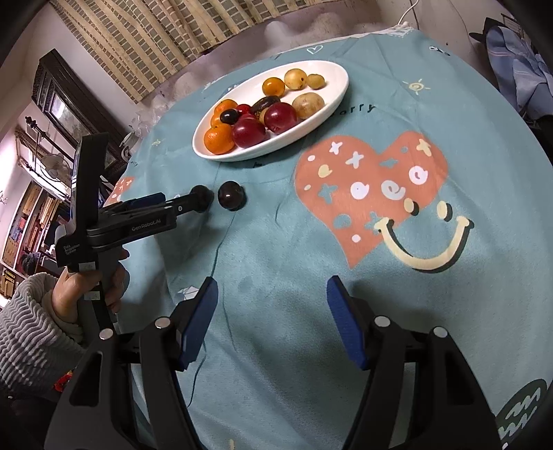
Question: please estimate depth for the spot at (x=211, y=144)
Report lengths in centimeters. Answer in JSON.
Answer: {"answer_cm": 26.2}

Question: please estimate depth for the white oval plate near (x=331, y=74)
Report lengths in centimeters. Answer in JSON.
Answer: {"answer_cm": 25.1}

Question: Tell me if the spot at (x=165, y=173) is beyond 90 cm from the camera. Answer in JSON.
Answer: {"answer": false}

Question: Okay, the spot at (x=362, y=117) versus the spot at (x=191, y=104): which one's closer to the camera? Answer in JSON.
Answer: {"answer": "spot at (x=362, y=117)"}

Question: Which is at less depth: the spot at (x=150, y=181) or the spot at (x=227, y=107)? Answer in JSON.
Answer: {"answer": "spot at (x=227, y=107)"}

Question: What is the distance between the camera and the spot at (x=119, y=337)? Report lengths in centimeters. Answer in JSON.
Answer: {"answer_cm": 6.3}

